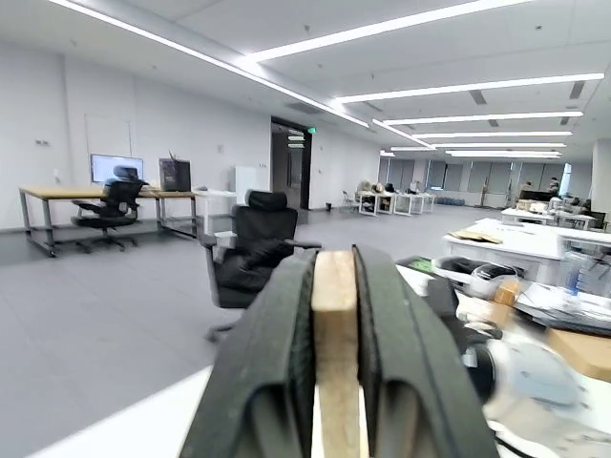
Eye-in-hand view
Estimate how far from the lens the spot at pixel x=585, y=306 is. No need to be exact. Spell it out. eighty-eight centimetres
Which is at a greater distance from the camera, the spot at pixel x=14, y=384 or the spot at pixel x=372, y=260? the spot at pixel x=14, y=384
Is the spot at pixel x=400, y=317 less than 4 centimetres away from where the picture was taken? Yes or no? no
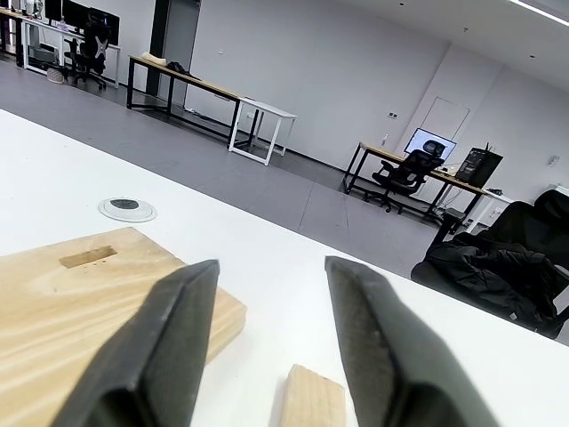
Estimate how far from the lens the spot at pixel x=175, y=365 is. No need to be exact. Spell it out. six centimetres
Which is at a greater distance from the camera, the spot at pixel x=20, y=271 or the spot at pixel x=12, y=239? the spot at pixel x=12, y=239
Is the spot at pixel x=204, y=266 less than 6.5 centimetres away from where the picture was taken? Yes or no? no
